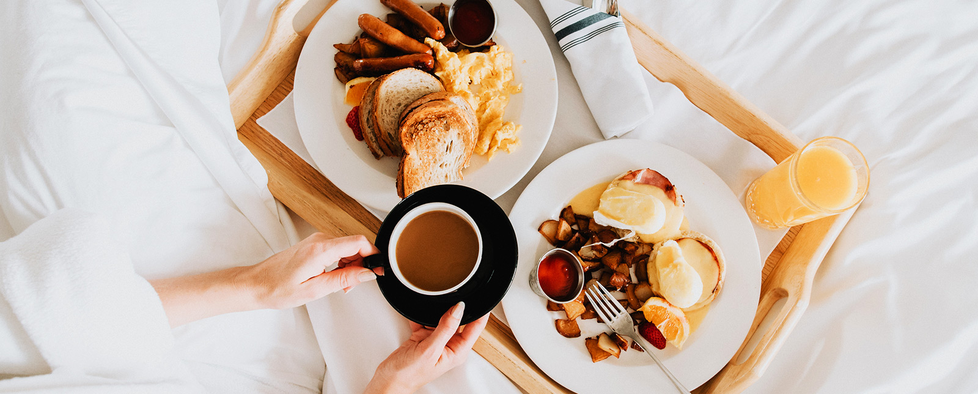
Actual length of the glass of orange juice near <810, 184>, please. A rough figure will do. ~14 centimeters
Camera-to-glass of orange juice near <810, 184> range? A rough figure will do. ~58 centimeters
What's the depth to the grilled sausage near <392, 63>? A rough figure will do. ~61 centimeters
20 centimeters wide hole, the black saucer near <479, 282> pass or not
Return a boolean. true
